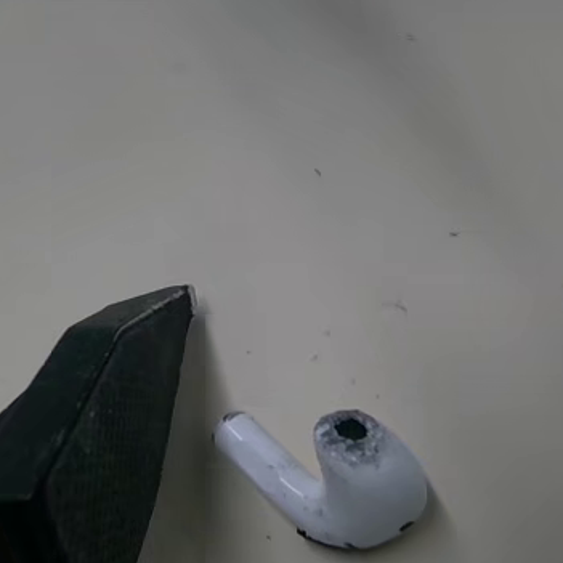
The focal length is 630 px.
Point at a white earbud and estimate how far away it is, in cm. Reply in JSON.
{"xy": [331, 480], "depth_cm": 8.1}
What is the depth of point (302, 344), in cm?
10.3
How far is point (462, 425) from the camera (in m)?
0.094
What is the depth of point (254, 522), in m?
0.087
